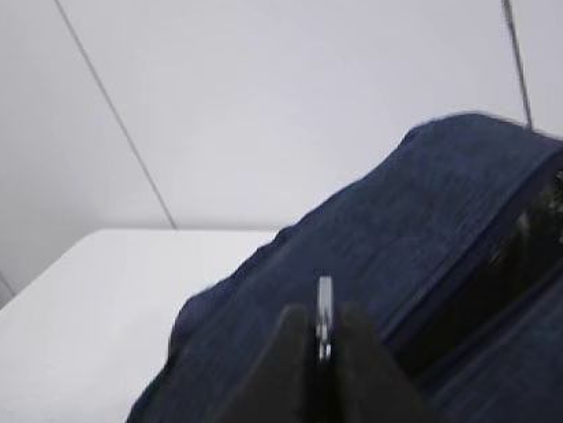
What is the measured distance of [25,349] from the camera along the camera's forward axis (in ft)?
2.22

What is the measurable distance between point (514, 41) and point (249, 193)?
31.7cm

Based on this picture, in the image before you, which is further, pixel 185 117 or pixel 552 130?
pixel 185 117

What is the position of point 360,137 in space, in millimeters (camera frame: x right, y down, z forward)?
(67, -63, 570)

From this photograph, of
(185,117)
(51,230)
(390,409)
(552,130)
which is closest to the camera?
(390,409)

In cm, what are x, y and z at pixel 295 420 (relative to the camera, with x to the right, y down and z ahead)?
(0.2, 2.6, 8.2)

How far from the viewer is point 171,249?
2.374 feet

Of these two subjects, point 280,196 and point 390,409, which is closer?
point 390,409

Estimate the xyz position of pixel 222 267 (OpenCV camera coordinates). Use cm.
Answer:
(-5.7, 5.4, 65.3)

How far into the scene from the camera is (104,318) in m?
0.67

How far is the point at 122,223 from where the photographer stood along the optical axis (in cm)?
82.7

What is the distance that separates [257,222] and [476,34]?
32.4cm

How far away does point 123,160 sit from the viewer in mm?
752

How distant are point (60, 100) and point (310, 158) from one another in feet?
0.97

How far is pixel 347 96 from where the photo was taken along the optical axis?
0.55 meters

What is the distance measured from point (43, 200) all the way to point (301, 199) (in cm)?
38.7

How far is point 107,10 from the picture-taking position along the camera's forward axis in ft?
2.06

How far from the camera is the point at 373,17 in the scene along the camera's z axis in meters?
0.49

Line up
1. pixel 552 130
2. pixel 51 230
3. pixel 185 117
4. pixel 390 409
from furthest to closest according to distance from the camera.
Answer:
1. pixel 51 230
2. pixel 185 117
3. pixel 552 130
4. pixel 390 409

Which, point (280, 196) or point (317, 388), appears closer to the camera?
point (317, 388)

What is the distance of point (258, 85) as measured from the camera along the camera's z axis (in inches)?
23.16

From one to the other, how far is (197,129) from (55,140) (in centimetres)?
21.3

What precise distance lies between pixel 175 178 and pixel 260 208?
0.10 metres
